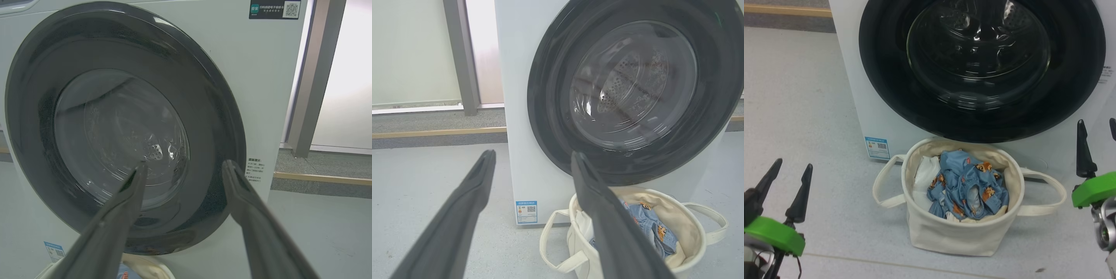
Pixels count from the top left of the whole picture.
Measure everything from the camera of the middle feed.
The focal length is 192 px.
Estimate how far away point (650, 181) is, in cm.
59.6
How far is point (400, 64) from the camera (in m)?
1.275
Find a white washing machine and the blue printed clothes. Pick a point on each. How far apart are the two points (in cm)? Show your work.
White washing machine: pixel (523, 116), depth ≈ 48.3 cm
Blue printed clothes: pixel (649, 226), depth ≈ 44.6 cm
Offset across the image ≈ 39.9 cm
Depth offset = 48.3 − 44.6 = 3.7 cm
Distance = √(offset across the image² + depth offset²) = √(39.9² + 3.7²) = 40.1 cm
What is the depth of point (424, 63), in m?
1.292
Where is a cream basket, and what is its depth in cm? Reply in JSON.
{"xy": [690, 232], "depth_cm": 45.7}
